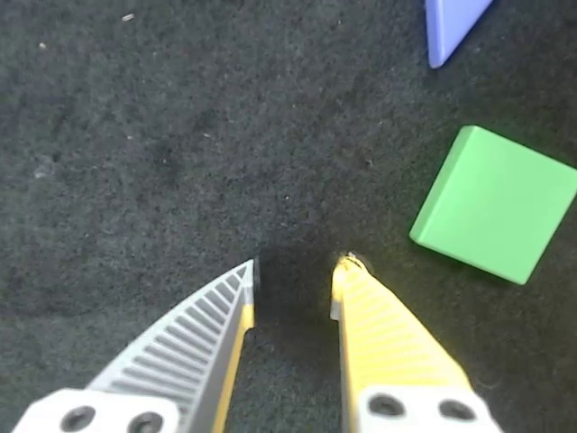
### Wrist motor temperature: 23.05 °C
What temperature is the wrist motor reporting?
23.05 °C

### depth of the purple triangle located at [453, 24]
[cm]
11.8

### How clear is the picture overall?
It's a little soft and grainy, but the main shapes are easy to make out.

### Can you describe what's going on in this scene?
Two gripper fingers, one with grey ridges and one mostly yellow, reach in from the bottom with a gap between them. A flat green block lies off to the right, and part of a blue-purple piece shows at the top edge. Nothing is being held between the fingertips.

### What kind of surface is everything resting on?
A dark, felt-like surface with small specks

